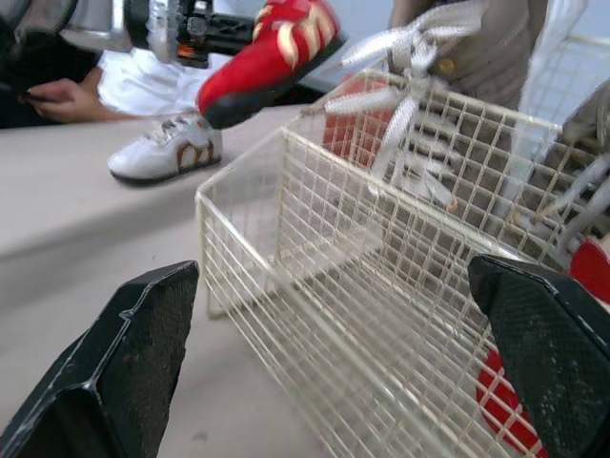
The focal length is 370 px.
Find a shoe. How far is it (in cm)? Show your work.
Location: (183, 145)
Endpoints: (157, 129), (173, 177)
Apparent span = √((173 - 157)² + (177 - 129)²) = 51 px
Actual span ≈ 6.1 cm
Depth = focal length · actual span / apparent span = 370 · 6.1 / 51 = 44.3 cm
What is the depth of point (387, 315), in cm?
30.5
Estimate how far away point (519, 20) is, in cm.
19.1
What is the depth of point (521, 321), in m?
0.078
